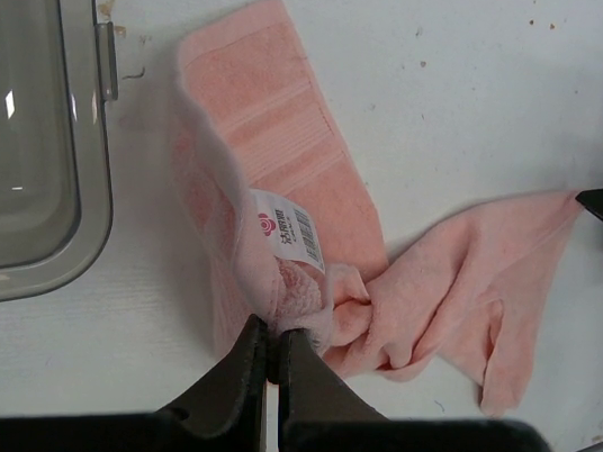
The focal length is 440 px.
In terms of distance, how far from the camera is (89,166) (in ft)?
0.696

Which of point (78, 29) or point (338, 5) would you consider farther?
point (338, 5)

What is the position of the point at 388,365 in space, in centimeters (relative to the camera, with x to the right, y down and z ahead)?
(8.6, 13.9, 42.6)

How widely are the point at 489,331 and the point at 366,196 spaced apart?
250 millimetres

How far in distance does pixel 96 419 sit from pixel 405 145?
407 millimetres

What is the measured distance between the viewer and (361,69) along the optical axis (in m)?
0.380

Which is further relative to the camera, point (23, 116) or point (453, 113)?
point (453, 113)

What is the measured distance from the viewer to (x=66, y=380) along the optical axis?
0.299 metres

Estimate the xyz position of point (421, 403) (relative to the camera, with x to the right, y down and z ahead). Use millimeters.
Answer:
(133, 196, 474)

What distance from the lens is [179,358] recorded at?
336mm

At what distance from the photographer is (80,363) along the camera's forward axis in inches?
11.89

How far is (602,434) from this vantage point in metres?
0.695

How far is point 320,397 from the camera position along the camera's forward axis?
3.13 inches

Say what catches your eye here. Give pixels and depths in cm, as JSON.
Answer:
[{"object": "white label", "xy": [290, 226], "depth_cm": 17.1}]

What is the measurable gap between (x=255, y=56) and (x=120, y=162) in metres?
0.127

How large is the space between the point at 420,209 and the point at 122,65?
28.8 cm

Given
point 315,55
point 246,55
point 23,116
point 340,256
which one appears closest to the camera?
point 23,116

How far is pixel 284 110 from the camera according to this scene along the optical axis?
13.80 inches
